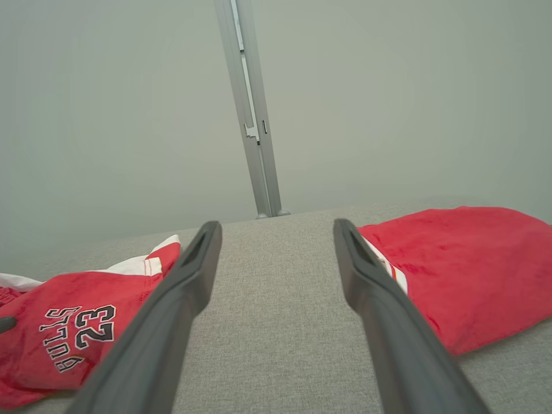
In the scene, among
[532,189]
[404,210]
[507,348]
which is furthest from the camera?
[532,189]

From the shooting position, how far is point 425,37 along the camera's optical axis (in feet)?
2.191

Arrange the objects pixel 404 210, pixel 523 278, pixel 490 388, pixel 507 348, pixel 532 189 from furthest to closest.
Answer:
pixel 532 189 > pixel 404 210 > pixel 523 278 > pixel 507 348 > pixel 490 388

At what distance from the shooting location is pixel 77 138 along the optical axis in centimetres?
75.7

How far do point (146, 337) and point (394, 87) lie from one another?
80.0 cm

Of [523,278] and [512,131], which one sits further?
[512,131]

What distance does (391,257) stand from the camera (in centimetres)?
32.4

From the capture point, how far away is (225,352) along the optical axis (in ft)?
0.863

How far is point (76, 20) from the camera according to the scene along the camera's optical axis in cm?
64.1

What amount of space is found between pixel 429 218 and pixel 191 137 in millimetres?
614

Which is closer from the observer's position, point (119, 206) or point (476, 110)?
point (476, 110)

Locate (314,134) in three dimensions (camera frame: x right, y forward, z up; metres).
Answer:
(0.101, 0.763, 0.194)

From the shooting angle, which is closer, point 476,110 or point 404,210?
point 404,210

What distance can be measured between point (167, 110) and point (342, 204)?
0.553 m

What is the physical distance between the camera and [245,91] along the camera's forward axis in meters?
0.715

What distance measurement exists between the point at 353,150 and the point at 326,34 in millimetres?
294

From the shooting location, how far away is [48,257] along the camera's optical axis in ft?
1.666

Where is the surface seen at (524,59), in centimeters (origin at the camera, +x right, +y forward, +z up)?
(60.9, 68.3, 36.2)

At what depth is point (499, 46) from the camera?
674 millimetres

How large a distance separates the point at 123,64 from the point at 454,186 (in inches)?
37.41

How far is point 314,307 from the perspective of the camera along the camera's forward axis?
0.979ft

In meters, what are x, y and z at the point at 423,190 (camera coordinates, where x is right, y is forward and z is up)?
(0.423, 0.825, 0.047)

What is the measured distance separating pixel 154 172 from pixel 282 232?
1.680 feet
